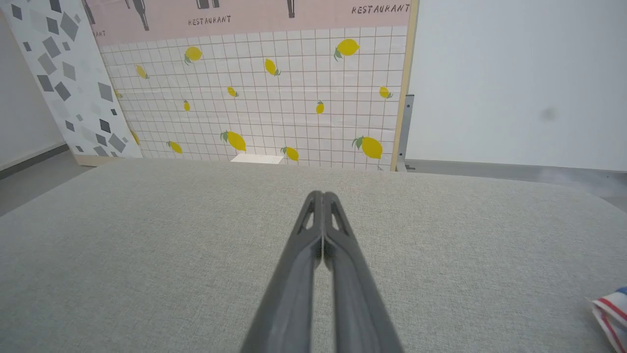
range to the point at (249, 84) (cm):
94.0
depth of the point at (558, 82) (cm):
86.8
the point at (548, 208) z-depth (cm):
34.3
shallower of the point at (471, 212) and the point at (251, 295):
point at (251, 295)
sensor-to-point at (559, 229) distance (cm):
30.3
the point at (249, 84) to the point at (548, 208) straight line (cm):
93.2
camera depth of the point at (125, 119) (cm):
115.7
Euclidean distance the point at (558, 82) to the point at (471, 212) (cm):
96.4
